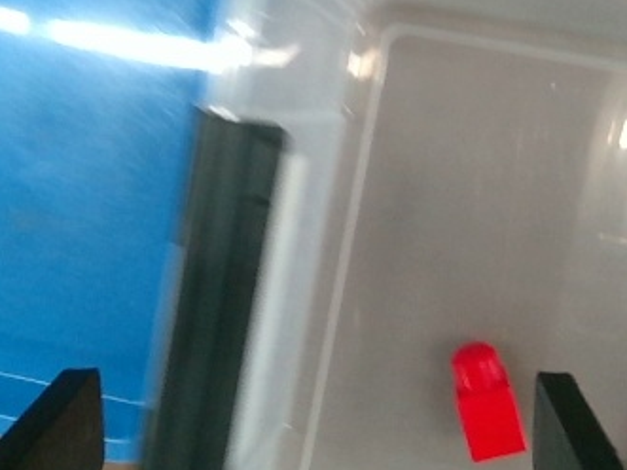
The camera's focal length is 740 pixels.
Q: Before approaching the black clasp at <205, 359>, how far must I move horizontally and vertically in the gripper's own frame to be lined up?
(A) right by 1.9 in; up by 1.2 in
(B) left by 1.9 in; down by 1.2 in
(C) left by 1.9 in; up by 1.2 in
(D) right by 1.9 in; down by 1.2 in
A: (B)
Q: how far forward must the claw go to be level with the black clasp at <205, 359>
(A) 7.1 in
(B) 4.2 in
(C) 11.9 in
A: (B)
